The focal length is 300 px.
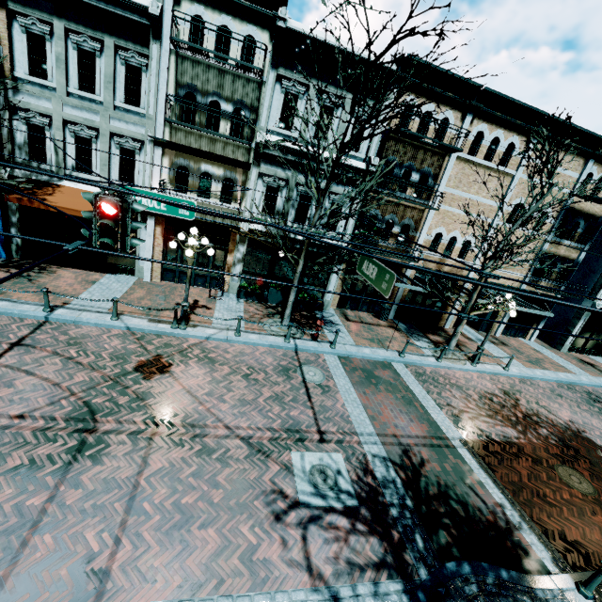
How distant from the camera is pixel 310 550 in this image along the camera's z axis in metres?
5.54

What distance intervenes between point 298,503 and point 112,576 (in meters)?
3.30

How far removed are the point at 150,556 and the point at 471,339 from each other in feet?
60.7

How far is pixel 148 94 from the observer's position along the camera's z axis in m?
11.7

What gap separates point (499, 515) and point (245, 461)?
6.20 m

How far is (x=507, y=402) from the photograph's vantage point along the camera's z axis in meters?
12.4

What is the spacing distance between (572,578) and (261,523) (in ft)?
21.1

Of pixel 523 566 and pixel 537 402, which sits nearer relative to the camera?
pixel 523 566

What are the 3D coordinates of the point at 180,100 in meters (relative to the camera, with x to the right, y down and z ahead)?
(-4.88, -8.11, 12.15)

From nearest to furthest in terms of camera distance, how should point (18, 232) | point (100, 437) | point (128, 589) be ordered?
1. point (128, 589)
2. point (100, 437)
3. point (18, 232)

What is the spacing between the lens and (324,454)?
7617 millimetres

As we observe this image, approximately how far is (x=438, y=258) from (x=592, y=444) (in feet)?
33.3

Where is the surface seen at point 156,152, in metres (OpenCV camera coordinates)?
(-6.04, -6.20, 12.60)

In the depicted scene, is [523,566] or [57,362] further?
[57,362]

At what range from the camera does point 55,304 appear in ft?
34.9

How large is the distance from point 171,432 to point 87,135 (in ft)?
39.9

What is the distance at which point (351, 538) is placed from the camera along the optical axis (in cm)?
592

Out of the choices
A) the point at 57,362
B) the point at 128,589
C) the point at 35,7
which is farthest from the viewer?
the point at 35,7

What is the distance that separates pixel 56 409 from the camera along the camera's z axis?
6934 mm

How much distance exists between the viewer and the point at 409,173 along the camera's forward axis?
1500cm

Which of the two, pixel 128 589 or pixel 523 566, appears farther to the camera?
pixel 523 566

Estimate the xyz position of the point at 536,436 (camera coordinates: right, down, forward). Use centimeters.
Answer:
(834, 481, 1065)

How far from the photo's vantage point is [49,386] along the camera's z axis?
7.48 m
